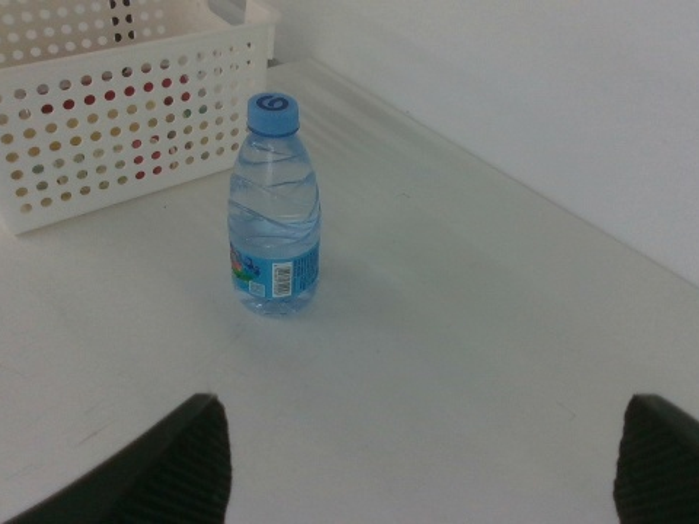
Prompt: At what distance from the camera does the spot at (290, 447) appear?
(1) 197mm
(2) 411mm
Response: 2

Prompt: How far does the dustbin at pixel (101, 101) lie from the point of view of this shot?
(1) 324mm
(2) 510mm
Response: 2

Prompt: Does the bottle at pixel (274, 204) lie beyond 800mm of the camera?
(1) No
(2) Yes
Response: 1

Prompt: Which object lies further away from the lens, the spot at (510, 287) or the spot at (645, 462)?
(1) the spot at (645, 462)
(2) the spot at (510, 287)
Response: 2

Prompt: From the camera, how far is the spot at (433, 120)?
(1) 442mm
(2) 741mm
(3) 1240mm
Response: 2

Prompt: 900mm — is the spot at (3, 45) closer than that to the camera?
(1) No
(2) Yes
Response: 2

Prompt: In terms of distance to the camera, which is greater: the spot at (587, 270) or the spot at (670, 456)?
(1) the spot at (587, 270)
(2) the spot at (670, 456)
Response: 1

